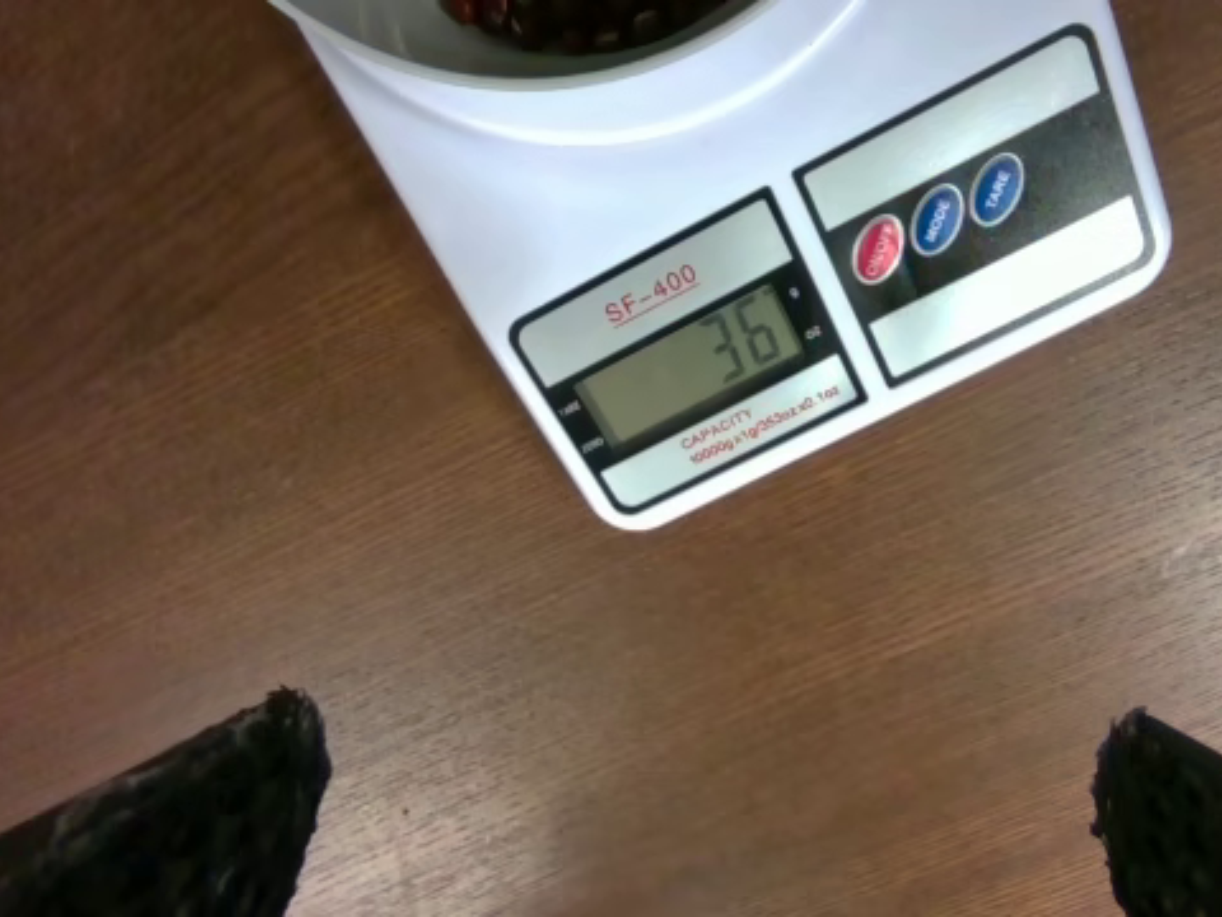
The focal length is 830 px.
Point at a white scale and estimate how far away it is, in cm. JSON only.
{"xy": [762, 225], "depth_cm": 18.5}
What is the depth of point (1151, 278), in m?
0.194
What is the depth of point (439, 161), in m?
0.178
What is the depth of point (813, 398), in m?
0.200
